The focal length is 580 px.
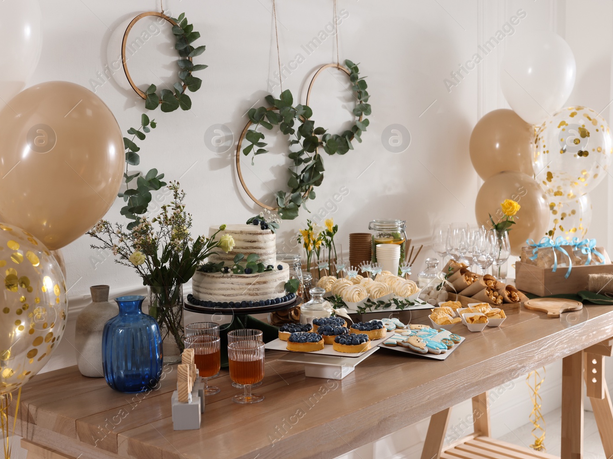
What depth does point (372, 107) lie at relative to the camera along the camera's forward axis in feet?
9.17

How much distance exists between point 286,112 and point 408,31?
1.01 m

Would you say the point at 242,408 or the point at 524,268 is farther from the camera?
the point at 524,268

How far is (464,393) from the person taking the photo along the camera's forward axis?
5.32 ft

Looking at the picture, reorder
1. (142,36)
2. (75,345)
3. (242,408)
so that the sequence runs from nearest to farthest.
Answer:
(242,408)
(75,345)
(142,36)

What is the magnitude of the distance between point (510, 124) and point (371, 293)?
4.59 ft

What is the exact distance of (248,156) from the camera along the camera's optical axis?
2300 millimetres

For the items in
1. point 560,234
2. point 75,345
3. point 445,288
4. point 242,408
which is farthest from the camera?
point 560,234

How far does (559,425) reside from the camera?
3746 millimetres

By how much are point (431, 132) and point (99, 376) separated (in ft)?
7.00

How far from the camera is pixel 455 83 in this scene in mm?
3202

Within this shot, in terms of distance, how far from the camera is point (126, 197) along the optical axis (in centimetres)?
191

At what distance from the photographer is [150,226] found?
1.72 meters

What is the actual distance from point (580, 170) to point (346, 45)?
51.7 inches

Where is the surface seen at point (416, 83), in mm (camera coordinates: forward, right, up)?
(2994, 571, 757)

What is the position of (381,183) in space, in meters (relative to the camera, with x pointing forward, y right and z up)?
(2.85, 0.37, 0.23)

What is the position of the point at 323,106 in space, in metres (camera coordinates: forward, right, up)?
(2.57, 0.08, 0.55)

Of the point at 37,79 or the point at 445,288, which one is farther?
the point at 445,288

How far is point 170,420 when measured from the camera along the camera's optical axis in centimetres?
129

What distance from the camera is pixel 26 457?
165cm

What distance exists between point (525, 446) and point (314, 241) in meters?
2.06

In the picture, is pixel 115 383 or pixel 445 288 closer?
pixel 115 383

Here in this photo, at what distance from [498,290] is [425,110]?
112 cm
